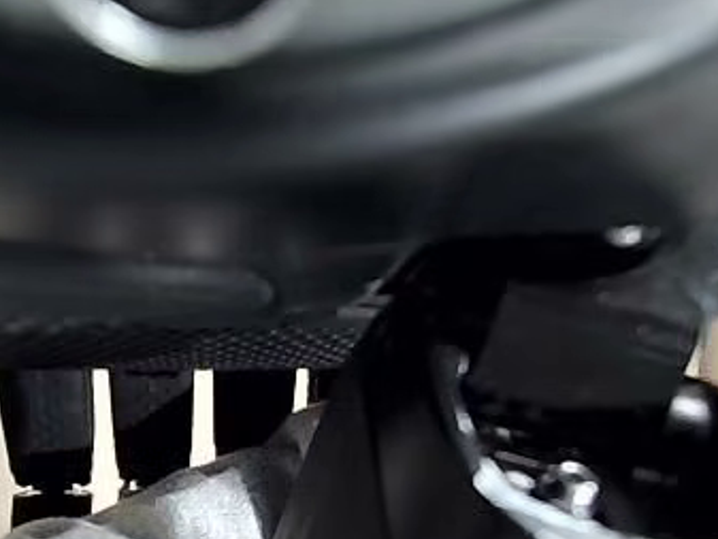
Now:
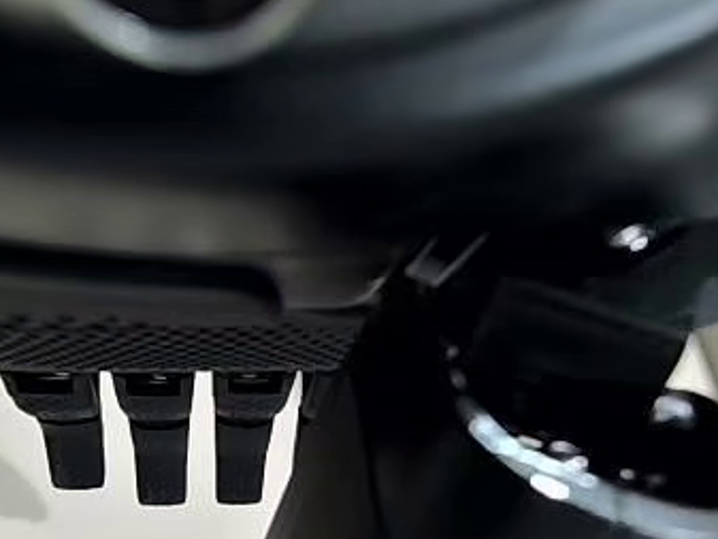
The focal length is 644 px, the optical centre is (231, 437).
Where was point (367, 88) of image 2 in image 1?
on the gripper
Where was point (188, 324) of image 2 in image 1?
on the gripper
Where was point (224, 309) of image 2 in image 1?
on the gripper
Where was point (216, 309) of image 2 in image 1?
on the gripper
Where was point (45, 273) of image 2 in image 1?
on the gripper
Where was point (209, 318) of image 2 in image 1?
on the gripper
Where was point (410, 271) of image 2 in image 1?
on the gripper
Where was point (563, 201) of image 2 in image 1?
on the gripper
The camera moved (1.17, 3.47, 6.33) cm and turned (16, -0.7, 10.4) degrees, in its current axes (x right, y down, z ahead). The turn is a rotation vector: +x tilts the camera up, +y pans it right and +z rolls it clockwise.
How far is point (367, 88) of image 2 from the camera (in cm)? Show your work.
Match in image 1: it moves with the camera, so can't triangulate
Depth ≈ 5.4 cm
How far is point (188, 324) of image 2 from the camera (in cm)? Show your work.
Match in image 1: it moves with the camera, so can't triangulate
Depth ≈ 8.6 cm
